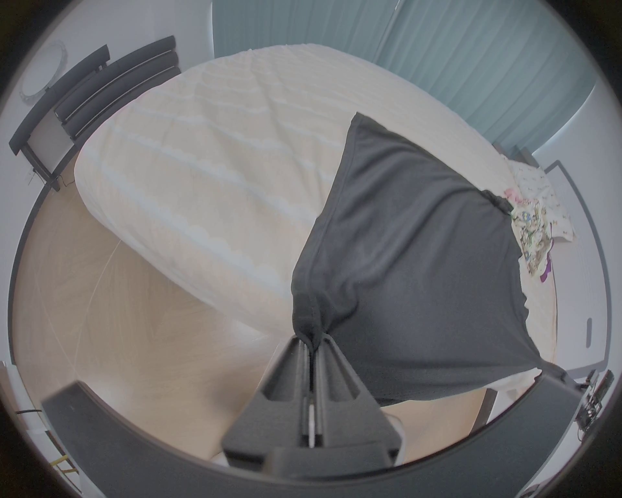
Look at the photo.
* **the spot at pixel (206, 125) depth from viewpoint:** 20.1 centimeters
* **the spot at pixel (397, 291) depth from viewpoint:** 16.3 centimeters
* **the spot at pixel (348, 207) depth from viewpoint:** 18.9 centimeters
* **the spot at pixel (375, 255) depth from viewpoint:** 16.5 centimeters
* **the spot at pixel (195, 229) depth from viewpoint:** 15.5 centimeters
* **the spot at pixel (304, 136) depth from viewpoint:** 23.1 centimeters
